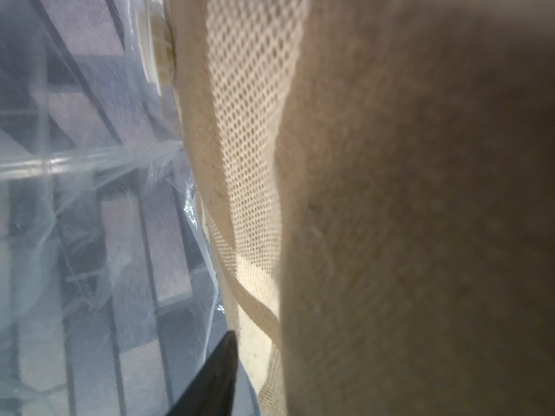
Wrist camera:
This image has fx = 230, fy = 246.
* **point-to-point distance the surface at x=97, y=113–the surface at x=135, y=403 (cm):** 62.4
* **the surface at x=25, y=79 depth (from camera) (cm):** 45.7
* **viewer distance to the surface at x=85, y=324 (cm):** 55.1
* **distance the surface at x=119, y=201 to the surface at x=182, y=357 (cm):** 40.8
